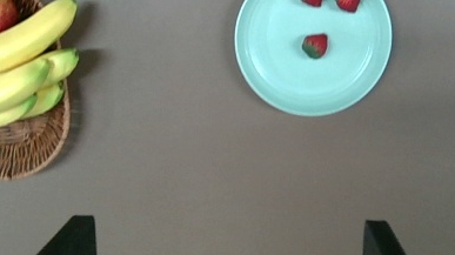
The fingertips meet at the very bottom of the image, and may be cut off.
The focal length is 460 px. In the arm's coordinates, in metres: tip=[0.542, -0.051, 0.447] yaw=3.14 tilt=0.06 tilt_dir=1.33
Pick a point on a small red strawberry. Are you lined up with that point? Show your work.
Small red strawberry: pixel (314, 44)
Where the gripper would land: (255, 71)
Gap right in the image ≈ 0.074 m
Gap up in the image ≈ 0.037 m
Image right, in the arm's axes = (cos(yaw), sin(yaw)) = (cos(3.14), sin(3.14)) = (-1.000, 0.002)
Image up, in the arm's axes = (-sin(yaw), cos(yaw)) = (-0.002, -1.000)
Move = gap right × image right + gap up × image up = 0.074 × (-1.000, 0.002) + 0.037 × (-0.002, -1.000) = (-0.074, -0.037) m
New position = tip + move = (0.542, -0.051) + (-0.074, -0.037) = (0.468, -0.088) m
Length of the move = √((-0.074)² + (-0.037)²) = 0.083 m
Lined up (within 0.02 m)? 0.083 ≥ 0.02, so no
